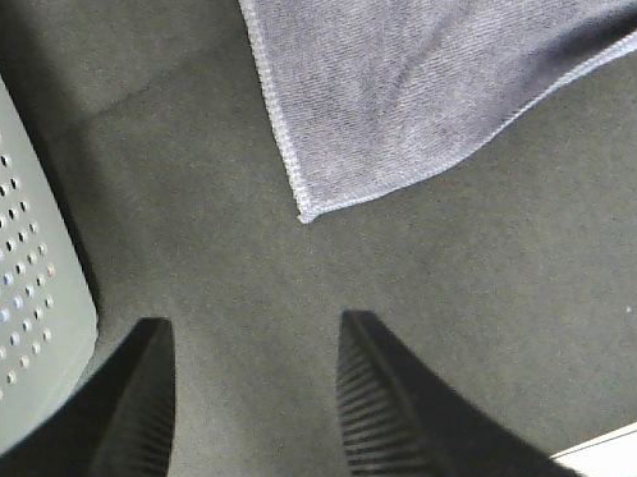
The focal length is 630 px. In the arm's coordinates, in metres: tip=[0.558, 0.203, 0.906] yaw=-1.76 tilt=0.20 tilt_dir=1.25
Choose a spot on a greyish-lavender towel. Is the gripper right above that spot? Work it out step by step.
Greyish-lavender towel: pixel (407, 33)
Where the gripper would land: (319, 141)
Offset right in the image ≈ 0.033 m
Offset up in the image ≈ 0.048 m
Image right, in the arm's axes = (cos(yaw), sin(yaw)) = (cos(-1.76), sin(-1.76)) = (-0.188, -0.982)
Image up, in the arm's axes = (-sin(yaw), cos(yaw)) = (0.982, -0.188)
Move = offset right × image right + offset up × image up = 0.033 × (-0.188, -0.982) + 0.048 × (0.982, -0.188) = (0.041, -0.041) m
New position = tip + move = (0.558, 0.203) + (0.041, -0.041) = (0.599, 0.162) m
Distance to move = √(0.041² + (-0.041)²) = 0.058 m
Lined up (within 0.02 m)? 0.058 ≥ 0.02, so no
